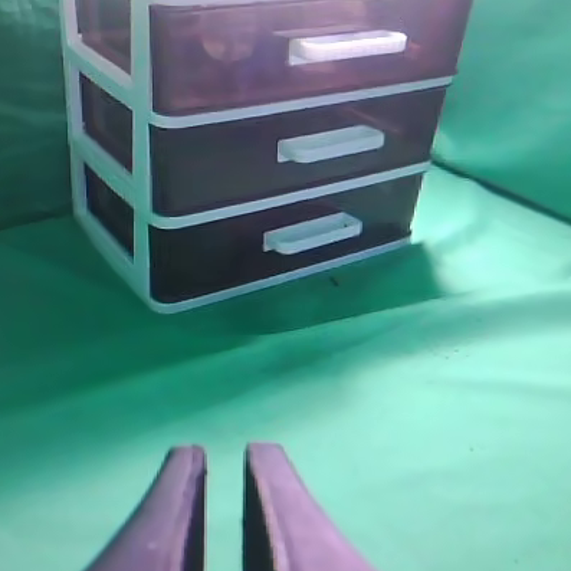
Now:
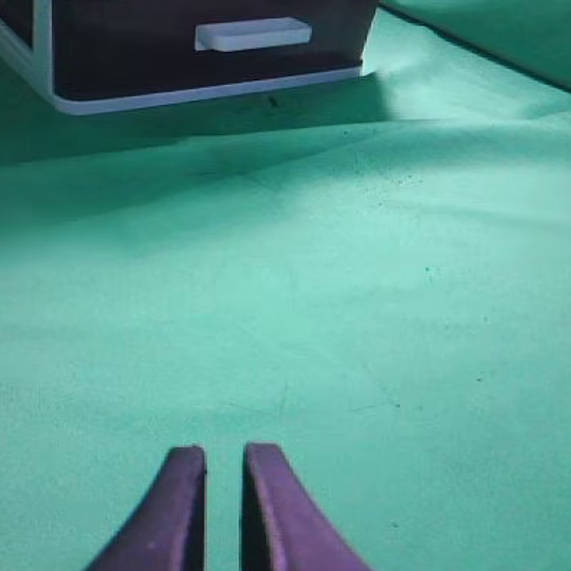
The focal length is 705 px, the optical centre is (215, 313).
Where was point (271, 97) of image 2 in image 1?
[332, 276]
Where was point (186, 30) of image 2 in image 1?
[256, 238]
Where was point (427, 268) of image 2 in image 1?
[472, 447]
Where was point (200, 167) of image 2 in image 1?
[273, 359]
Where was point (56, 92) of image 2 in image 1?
[152, 297]
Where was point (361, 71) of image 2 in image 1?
[411, 240]
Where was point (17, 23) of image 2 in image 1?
[121, 231]
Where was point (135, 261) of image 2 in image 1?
[223, 457]
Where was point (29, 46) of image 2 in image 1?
[130, 255]
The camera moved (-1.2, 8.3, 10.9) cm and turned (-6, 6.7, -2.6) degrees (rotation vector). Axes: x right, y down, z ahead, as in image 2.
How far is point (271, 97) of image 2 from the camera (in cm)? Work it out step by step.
In image 1: (332, 276)
Lens distortion: small
Without the rotation = (332, 276) rotated by (6, -6.7, 2.6) degrees = (252, 206)
Parallax in y = 206 − 97 = 109 px
Pixels from centre = 206 − 313 = -107 px
Depth = (focal length × move down − pixels from centre × move ahead) ÷ parallax = (705 × 8.3 − (-107) × 10.9) ÷ 109 = (5851.5 − (-1166.3)) ÷ 109 = 7017.8 ÷ 109 = 64.4 cm
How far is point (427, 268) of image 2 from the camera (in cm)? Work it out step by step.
In image 1: (472, 447)
Lens distortion: small
Without the rotation = (472, 447) rotated by (6, -6.7, 2.6) degrees = (375, 378)
Parallax in y = 378 − 268 = 110 px
Pixels from centre = 378 − 313 = 65 px
Depth = (focal length × move down − pixels from centre × move ahead) ÷ parallax = (705 × 8.3 − 65 × 10.9) ÷ 110 = (5851.5 − 708.5) ÷ 110 = 5143 ÷ 110 = 46.8 cm
